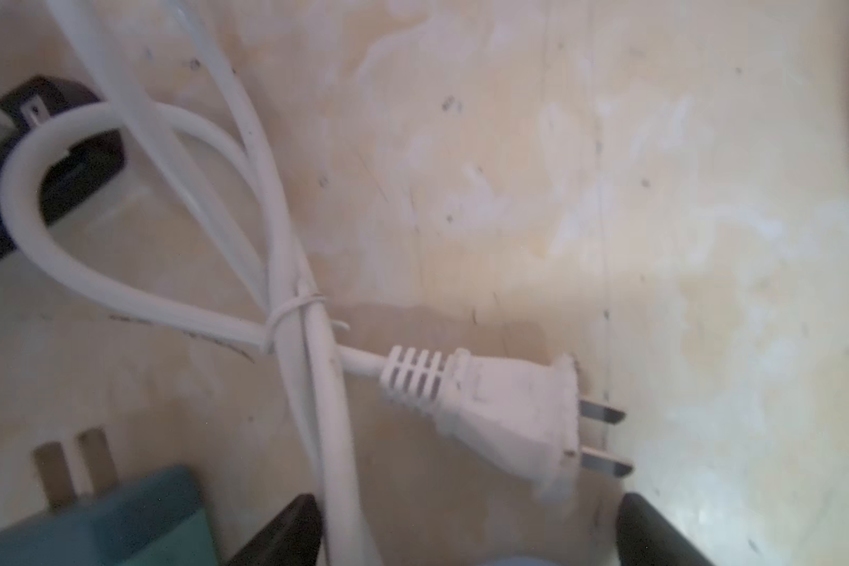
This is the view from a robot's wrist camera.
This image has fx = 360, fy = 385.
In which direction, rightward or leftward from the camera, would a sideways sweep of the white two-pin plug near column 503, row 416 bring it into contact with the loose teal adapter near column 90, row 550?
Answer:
leftward
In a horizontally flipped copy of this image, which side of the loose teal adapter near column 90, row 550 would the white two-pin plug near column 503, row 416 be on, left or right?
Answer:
left
